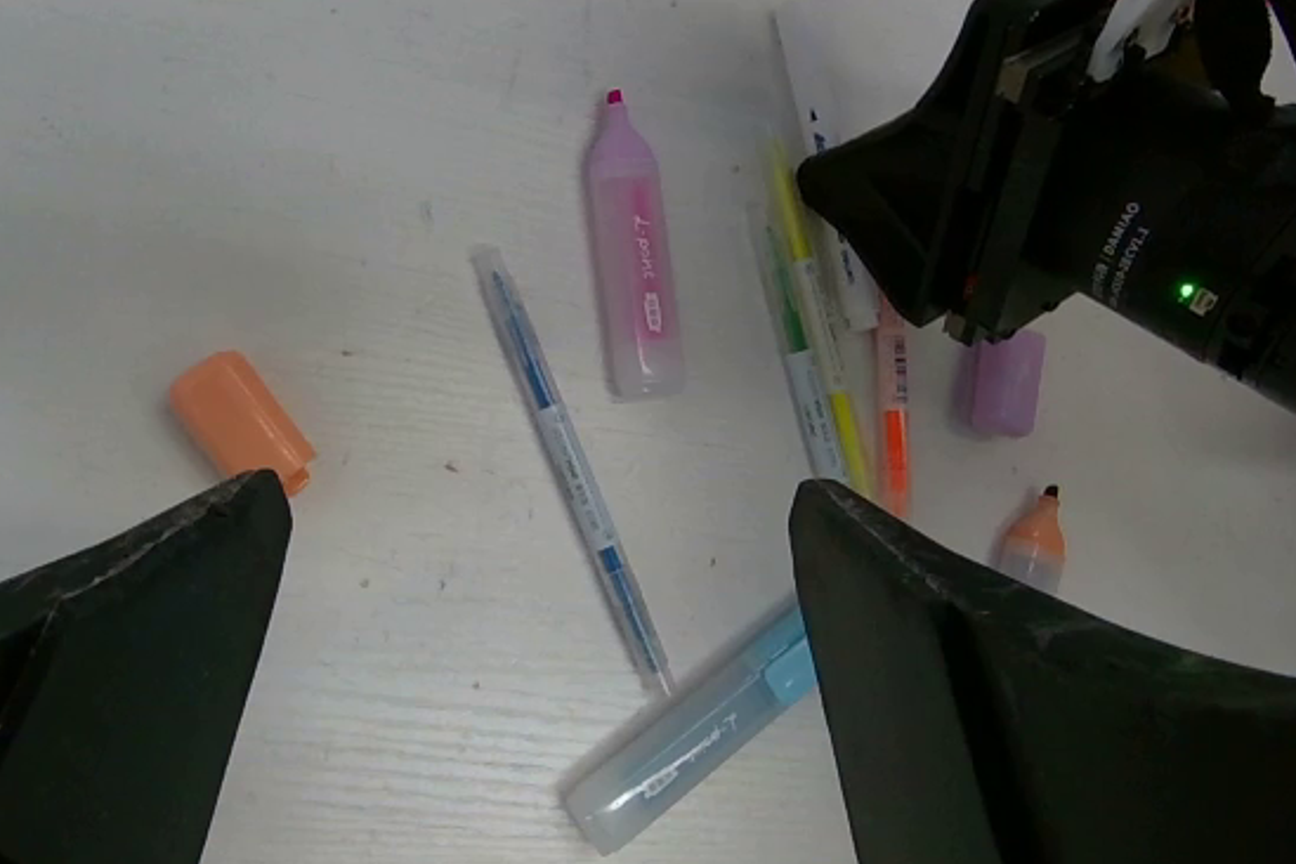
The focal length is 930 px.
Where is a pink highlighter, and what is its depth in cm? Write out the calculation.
Pixel: (636, 279)
Opposite edges: (611, 90), (649, 395)
Size in pixels = sqrt((649 - 611)^2 + (395 - 90)^2) = 307 px
True size: about 10.3 cm
Distance = focal length * true size / size in pixels = 930 * 10.3 / 307 = 31.2 cm
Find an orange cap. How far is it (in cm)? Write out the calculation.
Pixel: (225, 407)
Opposite edges: (196, 367), (290, 494)
Size in pixels = sqrt((290 - 196)^2 + (494 - 367)^2) = 158 px
True size: about 4.4 cm
Distance = focal length * true size / size in pixels = 930 * 4.4 / 158 = 25.9 cm
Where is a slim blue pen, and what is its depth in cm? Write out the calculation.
Pixel: (520, 343)
Opposite edges: (480, 248), (664, 693)
Size in pixels = sqrt((664 - 480)^2 + (693 - 248)^2) = 482 px
True size: about 15.6 cm
Distance = focal length * true size / size in pixels = 930 * 15.6 / 482 = 30.1 cm
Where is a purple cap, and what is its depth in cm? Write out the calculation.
Pixel: (1006, 367)
Opposite edges: (976, 380), (1039, 385)
Size in pixels = sqrt((1039 - 976)^2 + (385 - 380)^2) = 63 px
True size: about 2.4 cm
Distance = focal length * true size / size in pixels = 930 * 2.4 / 63 = 35.4 cm
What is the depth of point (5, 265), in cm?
25.6
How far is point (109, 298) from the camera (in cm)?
26.3
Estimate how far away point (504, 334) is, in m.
0.298
